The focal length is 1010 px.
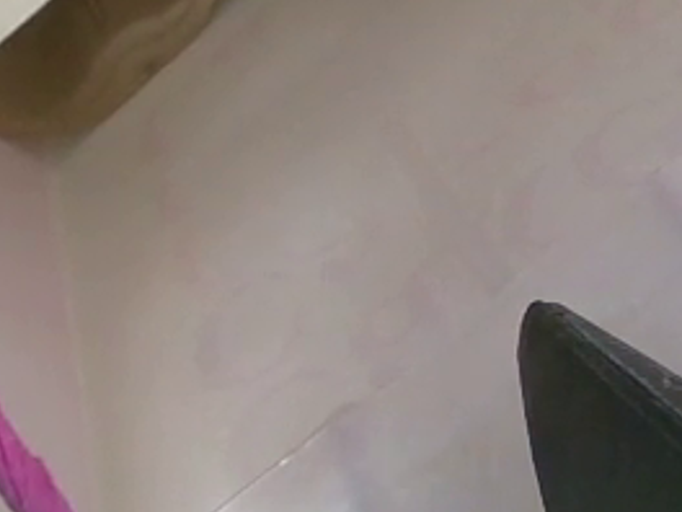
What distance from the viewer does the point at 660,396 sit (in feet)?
0.345

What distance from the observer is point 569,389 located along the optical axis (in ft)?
0.415

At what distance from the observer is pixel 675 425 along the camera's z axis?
0.098 meters

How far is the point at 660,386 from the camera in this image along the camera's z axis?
0.109 meters

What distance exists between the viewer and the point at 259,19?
318 millimetres

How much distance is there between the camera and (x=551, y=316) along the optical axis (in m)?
0.138

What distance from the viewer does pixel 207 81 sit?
12.48 inches

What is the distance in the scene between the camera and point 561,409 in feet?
0.429
